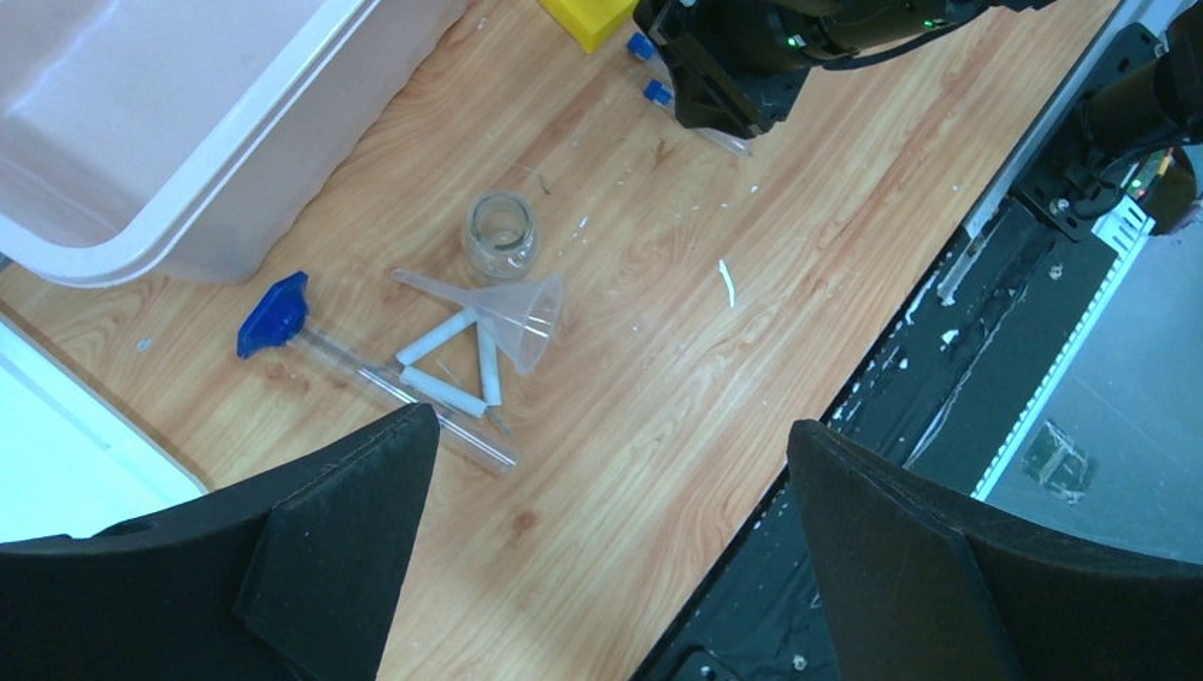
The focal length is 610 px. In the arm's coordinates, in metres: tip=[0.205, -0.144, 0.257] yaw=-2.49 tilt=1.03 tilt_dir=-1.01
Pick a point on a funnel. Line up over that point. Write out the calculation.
Funnel: pixel (515, 308)
Spot straight below the gripper: (552, 430)
Error right in the image ≈ -0.026 m
Error up in the image ≈ 0.069 m
Image right, in the arm's axes = (cos(yaw), sin(yaw)) = (cos(-2.49), sin(-2.49)) = (-0.795, -0.606)
Image up, in the arm's axes = (-sin(yaw), cos(yaw)) = (0.606, -0.795)
Move = error right × image right + error up × image up = -0.026 × (-0.795, -0.606) + 0.069 × (0.606, -0.795) = (0.062, -0.039) m
New position = tip + move = (0.205, -0.144) + (0.062, -0.039) = (0.267, -0.183) m
Distance to move = √(0.062² + (-0.039)²) = 0.073 m
Lined up before moving (within 0.02 m)? 0.073 ≥ 0.02, so no
